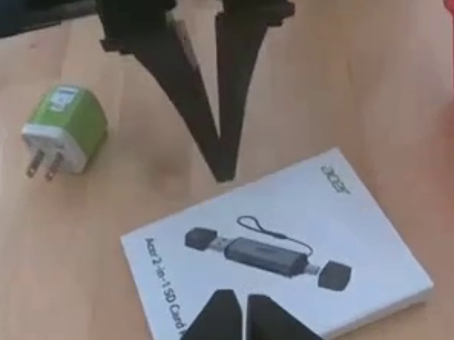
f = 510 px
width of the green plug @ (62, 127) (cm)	3.8
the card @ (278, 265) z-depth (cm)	22.1
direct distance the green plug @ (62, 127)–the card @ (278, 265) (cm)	13.9
